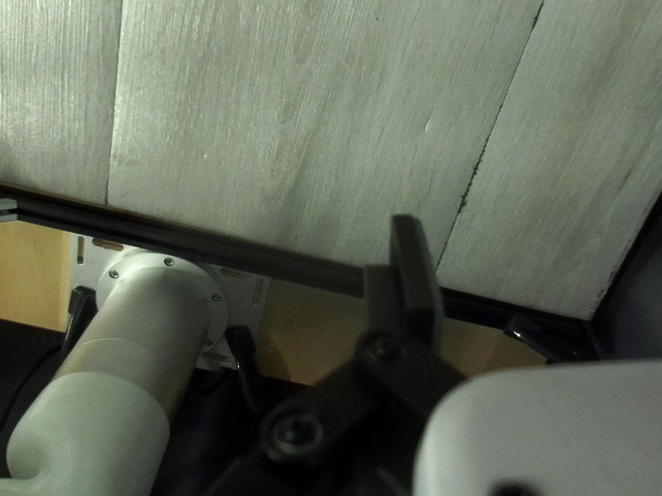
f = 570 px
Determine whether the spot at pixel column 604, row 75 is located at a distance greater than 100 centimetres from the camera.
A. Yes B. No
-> B.
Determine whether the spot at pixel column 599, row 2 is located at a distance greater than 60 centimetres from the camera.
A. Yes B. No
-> B.
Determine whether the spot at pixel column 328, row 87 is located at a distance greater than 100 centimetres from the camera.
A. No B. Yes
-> A.
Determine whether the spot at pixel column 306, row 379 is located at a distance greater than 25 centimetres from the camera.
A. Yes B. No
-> A.
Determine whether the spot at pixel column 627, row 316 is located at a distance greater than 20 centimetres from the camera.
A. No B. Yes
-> B.
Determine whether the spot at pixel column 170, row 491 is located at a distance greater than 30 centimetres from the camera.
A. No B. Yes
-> B.
